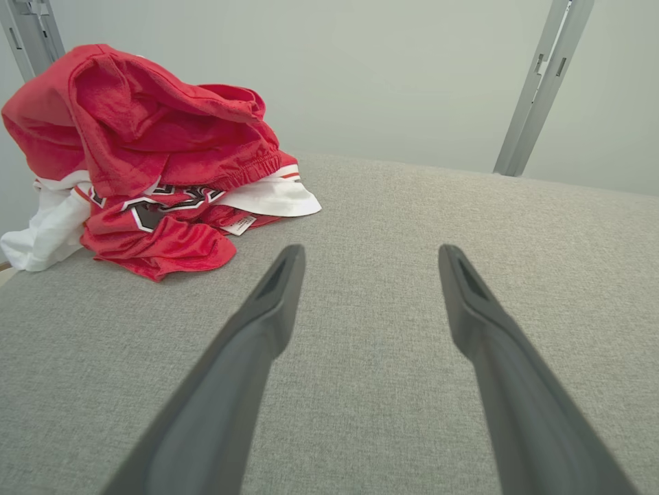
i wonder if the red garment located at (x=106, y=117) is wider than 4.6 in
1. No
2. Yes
1
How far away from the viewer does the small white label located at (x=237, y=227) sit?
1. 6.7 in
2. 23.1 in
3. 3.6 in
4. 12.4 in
4
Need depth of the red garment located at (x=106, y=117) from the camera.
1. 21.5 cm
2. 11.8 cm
1
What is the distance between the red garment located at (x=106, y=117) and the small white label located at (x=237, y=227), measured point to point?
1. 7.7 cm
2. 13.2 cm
2
